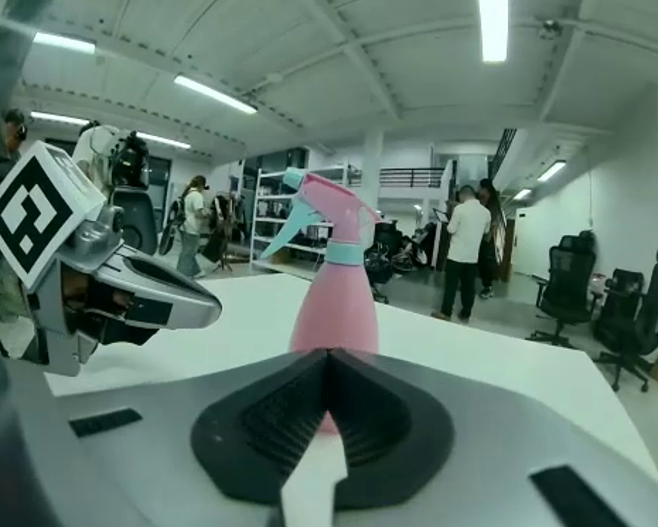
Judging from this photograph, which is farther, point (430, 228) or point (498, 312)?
point (430, 228)

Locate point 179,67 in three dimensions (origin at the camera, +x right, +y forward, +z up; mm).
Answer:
(-1918, 1711, 2450)

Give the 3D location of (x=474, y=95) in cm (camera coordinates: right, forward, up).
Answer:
(195.0, 200.2, 217.2)

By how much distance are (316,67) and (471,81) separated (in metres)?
1.94

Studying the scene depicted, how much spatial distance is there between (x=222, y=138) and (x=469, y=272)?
5426 millimetres

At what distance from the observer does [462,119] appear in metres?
2.40

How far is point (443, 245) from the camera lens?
14.155ft

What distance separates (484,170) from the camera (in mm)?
4004

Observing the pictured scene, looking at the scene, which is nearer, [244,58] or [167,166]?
[244,58]

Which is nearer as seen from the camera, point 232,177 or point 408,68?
point 408,68

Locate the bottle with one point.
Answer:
(337, 303)

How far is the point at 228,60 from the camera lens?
181.3 centimetres

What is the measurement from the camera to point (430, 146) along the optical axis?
4.21 metres

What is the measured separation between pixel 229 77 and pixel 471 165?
5.07 metres

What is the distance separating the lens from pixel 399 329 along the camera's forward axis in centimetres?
41.1

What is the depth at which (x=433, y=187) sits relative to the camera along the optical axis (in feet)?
14.60

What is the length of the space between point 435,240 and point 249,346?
4.86 meters

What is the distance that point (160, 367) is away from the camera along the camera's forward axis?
21.7 centimetres
